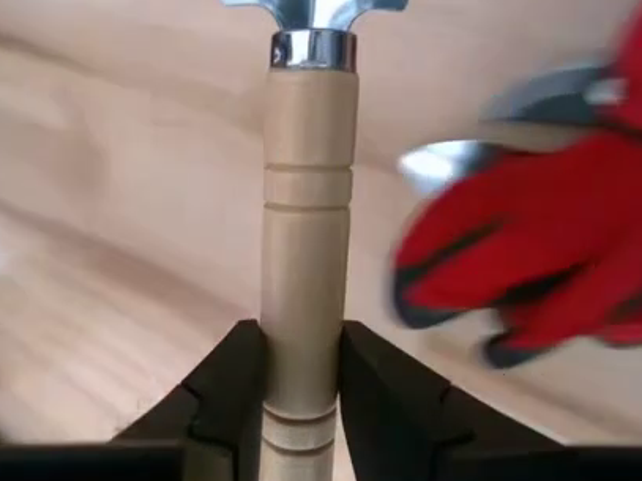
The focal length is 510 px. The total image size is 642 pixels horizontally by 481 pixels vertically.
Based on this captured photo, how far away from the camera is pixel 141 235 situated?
35.3cm

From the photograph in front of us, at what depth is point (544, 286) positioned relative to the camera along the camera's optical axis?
0.607ft

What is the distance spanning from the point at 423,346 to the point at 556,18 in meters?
0.166

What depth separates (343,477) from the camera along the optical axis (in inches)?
12.65

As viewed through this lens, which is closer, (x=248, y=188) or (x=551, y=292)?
(x=551, y=292)

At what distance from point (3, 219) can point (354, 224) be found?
32.1 centimetres

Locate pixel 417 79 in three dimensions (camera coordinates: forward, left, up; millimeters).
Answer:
(260, -46, 78)

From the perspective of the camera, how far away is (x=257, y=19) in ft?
0.939

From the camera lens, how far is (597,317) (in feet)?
0.588

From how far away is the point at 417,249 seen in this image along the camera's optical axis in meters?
0.219

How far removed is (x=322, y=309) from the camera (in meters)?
0.096

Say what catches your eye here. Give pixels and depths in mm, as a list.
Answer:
- trowel (308, 242): 93 mm

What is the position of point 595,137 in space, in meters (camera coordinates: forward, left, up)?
(0.184, -0.091, 0.034)

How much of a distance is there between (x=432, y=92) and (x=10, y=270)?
385mm

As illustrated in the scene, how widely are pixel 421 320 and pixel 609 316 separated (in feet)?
0.221

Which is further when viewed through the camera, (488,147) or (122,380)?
(122,380)

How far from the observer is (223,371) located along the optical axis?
7.8 cm
